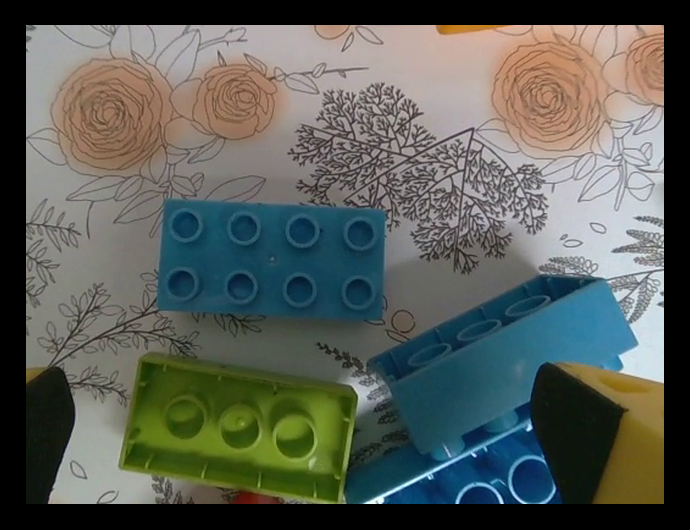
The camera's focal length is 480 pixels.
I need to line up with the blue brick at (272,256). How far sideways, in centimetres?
0.7 centimeters to the left
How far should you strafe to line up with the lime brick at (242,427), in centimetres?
1.6 centimeters to the left
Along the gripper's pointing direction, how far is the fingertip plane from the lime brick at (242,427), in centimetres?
2.8 centimeters
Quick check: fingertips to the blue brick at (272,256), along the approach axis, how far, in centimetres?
4.4 centimeters
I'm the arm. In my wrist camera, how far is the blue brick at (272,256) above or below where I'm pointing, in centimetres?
0.4 centimeters up
